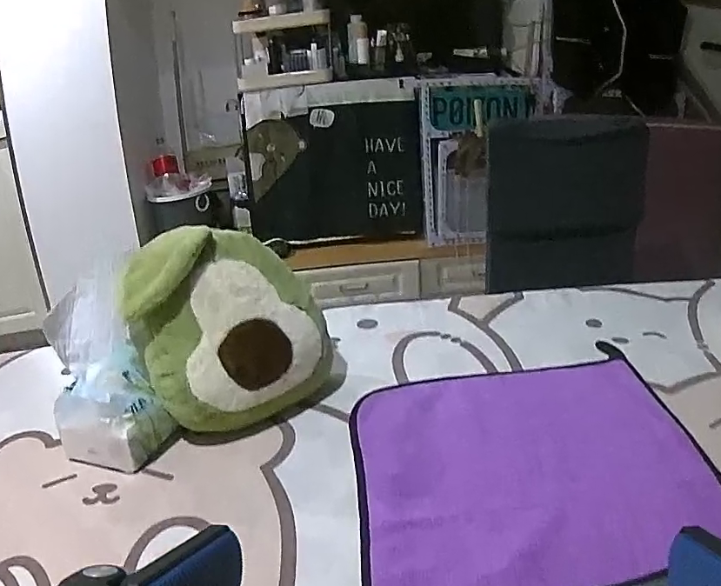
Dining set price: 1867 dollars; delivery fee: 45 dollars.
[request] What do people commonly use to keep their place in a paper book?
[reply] A bookmark
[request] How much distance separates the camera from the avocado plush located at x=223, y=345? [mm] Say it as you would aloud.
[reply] Five hundred sixty-four millimetres
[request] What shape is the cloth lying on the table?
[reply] The cloth is roughly rectangular with rounded corners.
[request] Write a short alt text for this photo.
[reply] A green plush toy and a purple cloth on a cartoon-print table, with a chair and a cluttered counter behind.
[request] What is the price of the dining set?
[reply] The dining set costs 1867 dollars.
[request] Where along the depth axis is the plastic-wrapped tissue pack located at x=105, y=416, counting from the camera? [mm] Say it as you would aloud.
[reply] Five hundred twenty-eight millimetres
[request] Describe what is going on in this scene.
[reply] A table with a cartoon animal print cover holds a green plush, a tissue pack and a purple cloth with a dark edge. Behind it are a dark chair, a board with writing on it and a shelf of small bottles. Two blue-padded gripper parts show at the bottom edge.
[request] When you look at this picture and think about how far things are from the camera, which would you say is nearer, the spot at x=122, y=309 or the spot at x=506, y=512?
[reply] The spot at x=506, y=512
